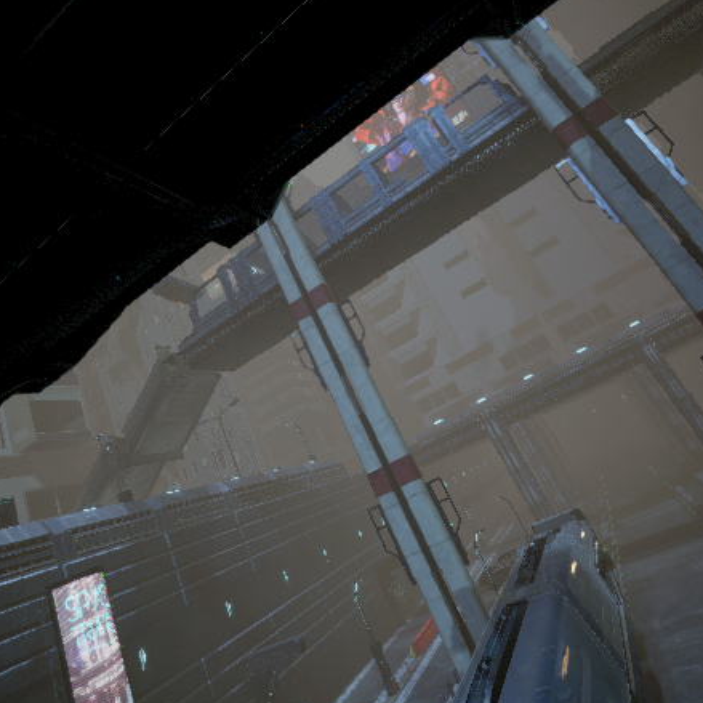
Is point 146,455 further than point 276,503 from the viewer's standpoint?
No

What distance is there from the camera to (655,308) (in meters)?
79.2

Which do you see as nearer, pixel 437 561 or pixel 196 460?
pixel 437 561

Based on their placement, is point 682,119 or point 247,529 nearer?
point 247,529

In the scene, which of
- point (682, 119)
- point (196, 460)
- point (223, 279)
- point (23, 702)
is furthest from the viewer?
point (682, 119)

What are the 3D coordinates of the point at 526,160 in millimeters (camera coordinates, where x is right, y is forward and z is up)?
(8347, 25344, 9380)

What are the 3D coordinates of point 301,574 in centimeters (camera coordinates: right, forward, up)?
(-357, 3525, -1470)

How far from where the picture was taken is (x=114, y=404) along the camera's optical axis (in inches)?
2390

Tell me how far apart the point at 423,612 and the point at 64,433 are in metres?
33.7

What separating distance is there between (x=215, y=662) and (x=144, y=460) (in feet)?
40.5

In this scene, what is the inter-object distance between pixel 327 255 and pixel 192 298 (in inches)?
362

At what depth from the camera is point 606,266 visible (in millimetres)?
81939

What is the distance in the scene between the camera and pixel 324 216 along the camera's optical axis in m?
26.8

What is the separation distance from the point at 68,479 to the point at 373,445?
34786 mm

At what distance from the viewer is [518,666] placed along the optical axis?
15407 mm

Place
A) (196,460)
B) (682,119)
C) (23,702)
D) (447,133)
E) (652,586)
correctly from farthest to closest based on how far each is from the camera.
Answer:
(682,119), (196,460), (652,586), (447,133), (23,702)

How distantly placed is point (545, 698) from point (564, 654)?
58.6 inches

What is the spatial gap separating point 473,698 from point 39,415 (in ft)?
141

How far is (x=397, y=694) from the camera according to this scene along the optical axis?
94.9 ft

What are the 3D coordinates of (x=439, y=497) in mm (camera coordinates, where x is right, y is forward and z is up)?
(10567, 67797, -18092)

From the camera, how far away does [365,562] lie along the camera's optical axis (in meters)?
43.0

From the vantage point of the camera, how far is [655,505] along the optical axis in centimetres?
5039

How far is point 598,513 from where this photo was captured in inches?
2254
